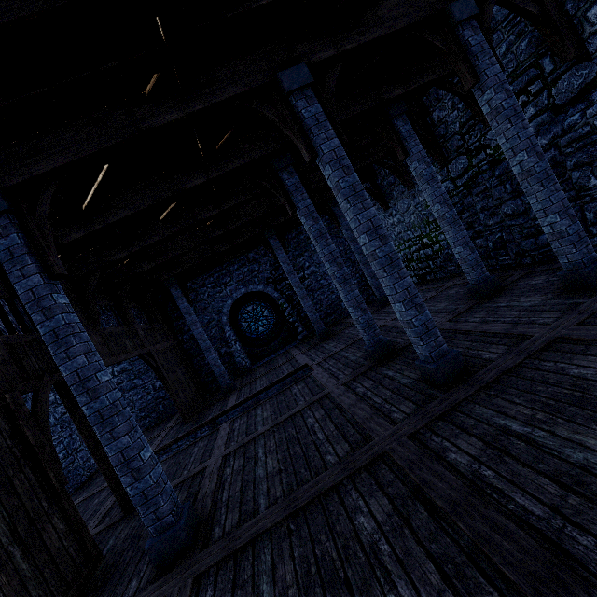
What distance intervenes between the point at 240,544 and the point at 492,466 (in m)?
2.96

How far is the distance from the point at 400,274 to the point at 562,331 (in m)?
2.44

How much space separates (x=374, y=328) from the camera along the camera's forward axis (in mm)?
7129

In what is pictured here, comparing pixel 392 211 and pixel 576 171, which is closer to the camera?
pixel 576 171

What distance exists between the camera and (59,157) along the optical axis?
4.11m

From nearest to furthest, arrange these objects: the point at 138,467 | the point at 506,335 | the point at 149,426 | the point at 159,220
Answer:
the point at 138,467
the point at 506,335
the point at 159,220
the point at 149,426

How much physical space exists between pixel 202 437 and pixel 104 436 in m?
4.98

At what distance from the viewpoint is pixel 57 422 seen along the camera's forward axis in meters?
10.9

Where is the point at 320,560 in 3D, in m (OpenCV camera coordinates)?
(0.21, 2.50, 2.86)

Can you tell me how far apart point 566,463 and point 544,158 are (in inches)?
200

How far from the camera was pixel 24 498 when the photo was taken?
4.01m

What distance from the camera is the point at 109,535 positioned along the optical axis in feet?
18.5

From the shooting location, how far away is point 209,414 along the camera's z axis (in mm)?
10836

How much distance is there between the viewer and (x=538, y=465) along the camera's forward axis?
2.65m

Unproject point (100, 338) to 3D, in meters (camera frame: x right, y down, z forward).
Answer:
(-5.20, 1.04, 7.84)

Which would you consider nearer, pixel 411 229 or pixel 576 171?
pixel 576 171

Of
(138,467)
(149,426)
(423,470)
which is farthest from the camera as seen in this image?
(149,426)

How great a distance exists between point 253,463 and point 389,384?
291cm

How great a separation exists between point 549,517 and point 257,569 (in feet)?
9.02

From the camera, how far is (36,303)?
3.93 metres

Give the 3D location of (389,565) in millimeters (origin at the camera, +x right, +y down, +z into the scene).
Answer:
(755, 2217, 2477)

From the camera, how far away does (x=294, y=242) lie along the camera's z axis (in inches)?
633

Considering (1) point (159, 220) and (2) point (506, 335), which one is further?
(1) point (159, 220)
